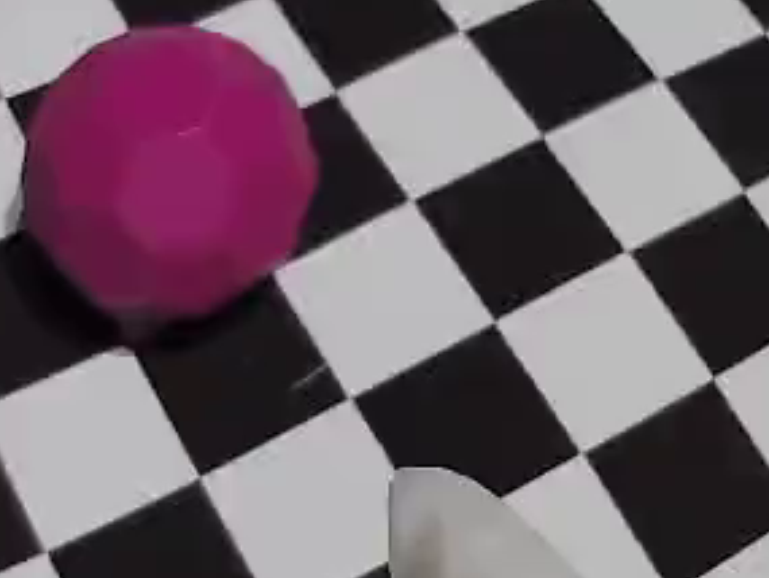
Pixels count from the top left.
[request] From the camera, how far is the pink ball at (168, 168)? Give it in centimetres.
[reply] approximately 15.7cm
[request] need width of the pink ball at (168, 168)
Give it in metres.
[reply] approximately 0.034m
